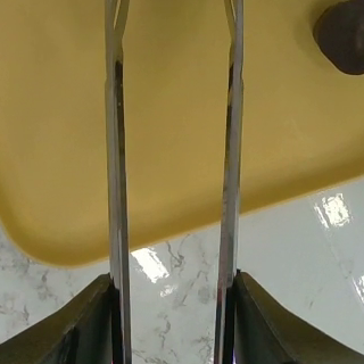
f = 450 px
to reach the tong blades seen at 116,180 do the jaws go right?
=> No.
How much more forward travel do the fingers need to be level with the tong blades seen at 116,180? In metres, please.
=> 0.089 m.
